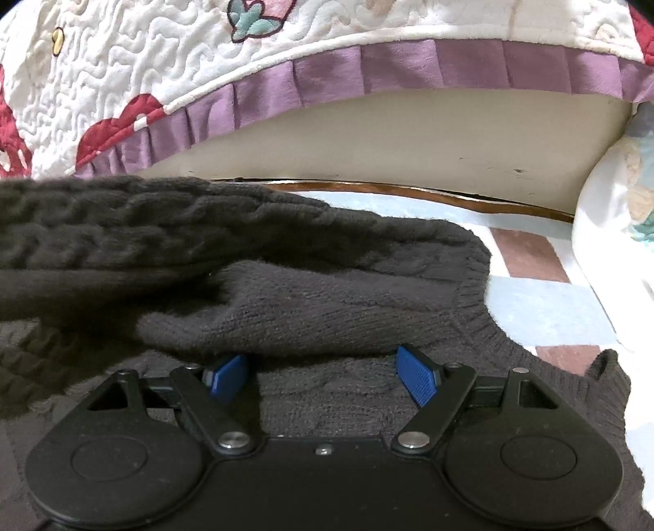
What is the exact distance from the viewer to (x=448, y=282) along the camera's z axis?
6.32 inches

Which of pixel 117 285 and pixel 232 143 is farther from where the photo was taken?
pixel 232 143

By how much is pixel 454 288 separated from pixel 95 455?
16.7cm

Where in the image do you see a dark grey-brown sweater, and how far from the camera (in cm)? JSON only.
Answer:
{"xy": [286, 302], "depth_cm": 12.4}

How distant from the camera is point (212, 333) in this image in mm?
114

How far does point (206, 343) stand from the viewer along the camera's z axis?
114 mm

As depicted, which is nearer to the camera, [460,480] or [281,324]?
[460,480]

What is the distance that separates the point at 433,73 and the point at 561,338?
22.0 cm

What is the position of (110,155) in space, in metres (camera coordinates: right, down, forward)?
(-0.260, -0.162, 0.287)

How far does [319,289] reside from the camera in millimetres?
133

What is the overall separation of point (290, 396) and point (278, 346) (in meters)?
0.023

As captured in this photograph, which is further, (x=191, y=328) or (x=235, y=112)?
(x=235, y=112)

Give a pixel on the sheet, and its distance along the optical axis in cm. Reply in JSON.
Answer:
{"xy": [544, 302], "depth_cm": 18.6}

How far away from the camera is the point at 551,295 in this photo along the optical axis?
0.624ft

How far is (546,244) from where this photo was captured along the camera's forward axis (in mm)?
232

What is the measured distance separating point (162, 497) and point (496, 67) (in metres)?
0.301

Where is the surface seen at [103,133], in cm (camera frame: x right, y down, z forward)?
(-26.4, -18.5, 26.6)

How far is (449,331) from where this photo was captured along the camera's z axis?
0.461ft

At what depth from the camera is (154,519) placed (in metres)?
0.033

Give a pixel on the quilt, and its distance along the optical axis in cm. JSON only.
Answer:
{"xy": [164, 74], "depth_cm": 21.9}
